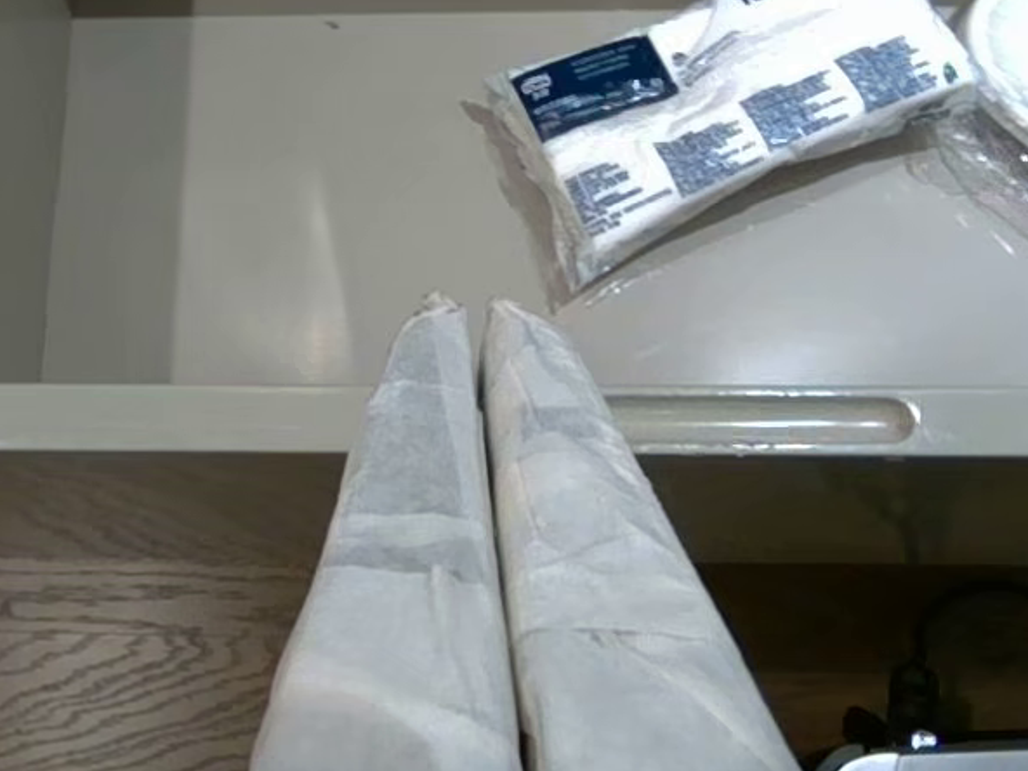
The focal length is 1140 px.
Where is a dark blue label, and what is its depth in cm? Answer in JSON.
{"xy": [615, 77], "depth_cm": 52.4}
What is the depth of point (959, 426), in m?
0.29
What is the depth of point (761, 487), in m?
0.34
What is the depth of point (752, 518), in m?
0.39
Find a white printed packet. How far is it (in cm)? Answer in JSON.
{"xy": [808, 59], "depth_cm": 50.3}
